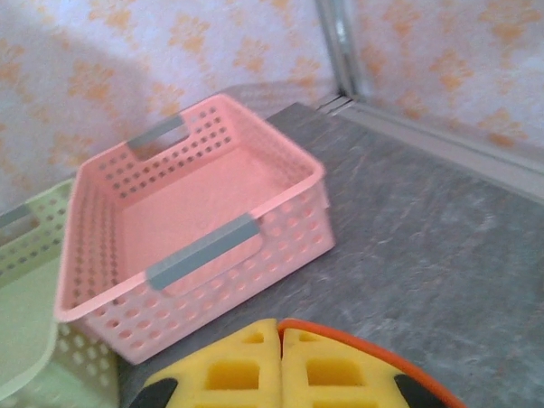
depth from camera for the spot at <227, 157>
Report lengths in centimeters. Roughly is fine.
50 centimeters.
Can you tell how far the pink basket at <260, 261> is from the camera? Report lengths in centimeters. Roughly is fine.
27 centimeters.
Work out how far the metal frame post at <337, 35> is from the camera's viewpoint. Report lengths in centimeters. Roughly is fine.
53 centimeters.
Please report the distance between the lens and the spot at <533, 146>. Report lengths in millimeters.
366 millimeters.
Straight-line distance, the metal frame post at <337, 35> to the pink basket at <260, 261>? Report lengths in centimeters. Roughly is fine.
41 centimeters.
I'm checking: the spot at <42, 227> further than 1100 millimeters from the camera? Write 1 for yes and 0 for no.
0
